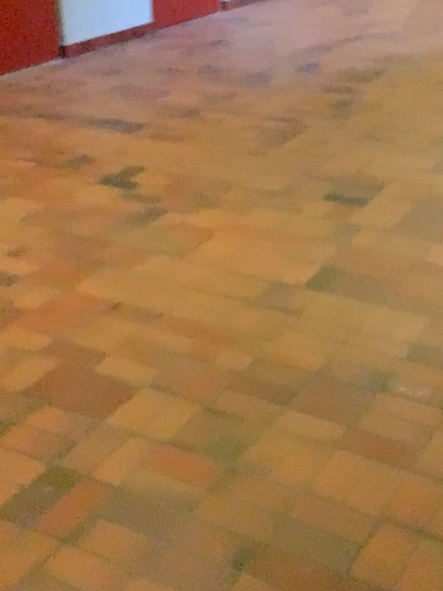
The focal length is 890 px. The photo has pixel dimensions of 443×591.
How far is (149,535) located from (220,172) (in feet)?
8.28

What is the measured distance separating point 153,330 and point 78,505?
34.1 inches

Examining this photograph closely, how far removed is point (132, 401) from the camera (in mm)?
2562

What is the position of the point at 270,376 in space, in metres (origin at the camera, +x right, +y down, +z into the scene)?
(0.15, 0.24, 2.67)

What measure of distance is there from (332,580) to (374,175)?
2.64 m

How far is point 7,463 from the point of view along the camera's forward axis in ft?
7.58

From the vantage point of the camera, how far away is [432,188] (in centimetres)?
406

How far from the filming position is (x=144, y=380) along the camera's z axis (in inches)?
105

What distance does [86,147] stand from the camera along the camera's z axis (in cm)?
467

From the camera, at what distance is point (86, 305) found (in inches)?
121

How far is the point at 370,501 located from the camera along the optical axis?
2.15m

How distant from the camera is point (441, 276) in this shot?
3.24 metres

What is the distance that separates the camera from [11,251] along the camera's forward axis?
138 inches

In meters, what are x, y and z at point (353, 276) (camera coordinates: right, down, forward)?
(0.48, -0.07, 3.26)

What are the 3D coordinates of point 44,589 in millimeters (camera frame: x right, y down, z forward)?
(-373, 621, 1920)
